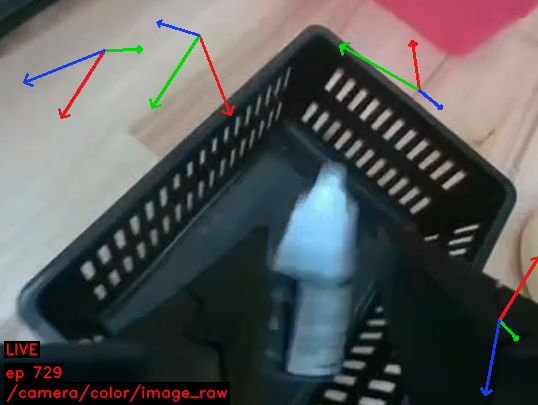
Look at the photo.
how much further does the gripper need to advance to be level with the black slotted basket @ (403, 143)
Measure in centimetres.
11.8 centimetres.
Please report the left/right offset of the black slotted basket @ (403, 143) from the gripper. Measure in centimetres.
Right by 4.4 centimetres.
